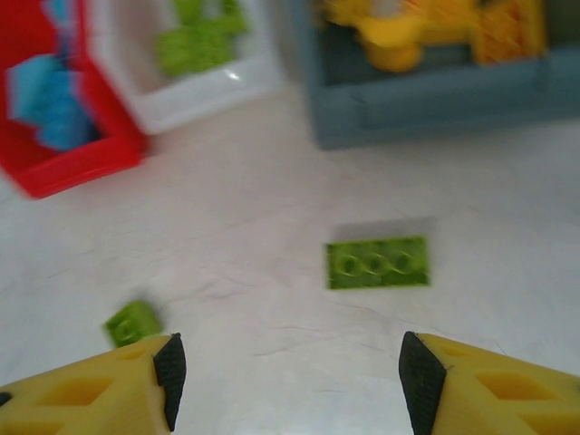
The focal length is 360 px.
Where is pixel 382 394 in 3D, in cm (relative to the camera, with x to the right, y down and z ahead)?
(6.4, 11.5, 23.1)

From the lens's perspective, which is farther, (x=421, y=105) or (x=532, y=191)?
(x=532, y=191)

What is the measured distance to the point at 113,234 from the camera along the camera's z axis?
31.6cm

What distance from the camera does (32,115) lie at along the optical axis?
294mm

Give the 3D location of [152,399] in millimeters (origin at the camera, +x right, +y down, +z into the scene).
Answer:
(-28, 38, 74)

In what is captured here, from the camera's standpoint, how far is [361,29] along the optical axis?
0.24m

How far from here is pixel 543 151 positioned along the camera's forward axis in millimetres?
225

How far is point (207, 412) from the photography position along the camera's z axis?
0.868 feet

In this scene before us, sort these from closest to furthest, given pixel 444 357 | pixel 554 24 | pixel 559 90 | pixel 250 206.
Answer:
pixel 444 357 → pixel 559 90 → pixel 554 24 → pixel 250 206

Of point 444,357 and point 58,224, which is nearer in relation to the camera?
point 444,357

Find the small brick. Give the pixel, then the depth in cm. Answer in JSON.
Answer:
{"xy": [133, 322], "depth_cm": 27.3}

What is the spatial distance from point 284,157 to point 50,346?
27.0cm

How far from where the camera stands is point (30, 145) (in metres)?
0.31

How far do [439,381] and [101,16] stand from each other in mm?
302

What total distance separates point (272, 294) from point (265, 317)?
18 millimetres

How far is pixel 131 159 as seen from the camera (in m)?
0.28

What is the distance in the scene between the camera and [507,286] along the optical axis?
22.0 cm

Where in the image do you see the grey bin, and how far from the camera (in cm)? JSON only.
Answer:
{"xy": [408, 100], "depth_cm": 19.7}

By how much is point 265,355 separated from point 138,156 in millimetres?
183

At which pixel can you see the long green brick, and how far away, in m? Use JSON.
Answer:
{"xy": [378, 263], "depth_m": 0.226}
